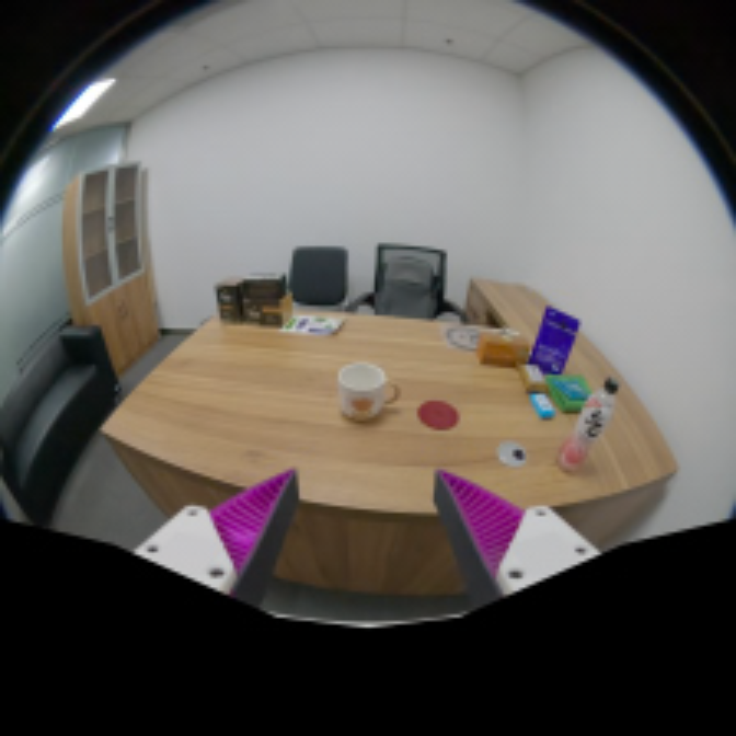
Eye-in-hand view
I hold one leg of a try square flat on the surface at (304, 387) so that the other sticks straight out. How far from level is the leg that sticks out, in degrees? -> 90°
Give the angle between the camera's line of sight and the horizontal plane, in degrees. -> 33°
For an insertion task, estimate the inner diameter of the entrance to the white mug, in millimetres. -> 82 mm
